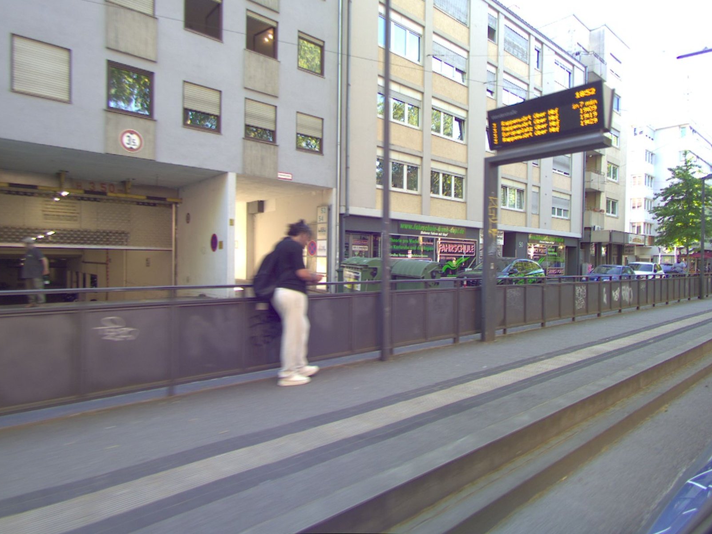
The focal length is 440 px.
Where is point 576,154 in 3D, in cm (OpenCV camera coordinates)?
(1490, -735, 3023)

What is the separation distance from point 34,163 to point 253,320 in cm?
1262

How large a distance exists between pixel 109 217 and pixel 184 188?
799 cm

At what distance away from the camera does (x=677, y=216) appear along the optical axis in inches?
1390

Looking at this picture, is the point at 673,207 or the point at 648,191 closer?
the point at 673,207

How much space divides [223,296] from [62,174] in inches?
543

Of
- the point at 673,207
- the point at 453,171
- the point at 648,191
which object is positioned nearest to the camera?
the point at 453,171

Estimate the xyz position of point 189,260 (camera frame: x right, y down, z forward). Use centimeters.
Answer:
(-616, -23, 1623)

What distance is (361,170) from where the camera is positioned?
679 inches

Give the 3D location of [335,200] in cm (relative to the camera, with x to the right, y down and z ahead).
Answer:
(-77, -241, 1668)

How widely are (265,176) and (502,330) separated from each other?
32.3ft

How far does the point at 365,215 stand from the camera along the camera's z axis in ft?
58.2

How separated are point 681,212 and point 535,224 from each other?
16.4m

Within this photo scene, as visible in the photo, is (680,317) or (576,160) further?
(576,160)

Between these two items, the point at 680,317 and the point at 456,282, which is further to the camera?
the point at 680,317

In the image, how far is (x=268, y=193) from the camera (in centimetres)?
1875

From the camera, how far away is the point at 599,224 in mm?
31648

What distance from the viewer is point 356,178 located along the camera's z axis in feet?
56.1

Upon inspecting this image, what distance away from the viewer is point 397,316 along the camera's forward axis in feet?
19.2

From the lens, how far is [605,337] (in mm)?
7064

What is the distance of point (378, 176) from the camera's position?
21.9 metres

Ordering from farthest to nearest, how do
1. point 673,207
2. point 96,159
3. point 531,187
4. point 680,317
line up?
point 673,207 → point 531,187 → point 96,159 → point 680,317

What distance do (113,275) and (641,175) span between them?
65.5 meters
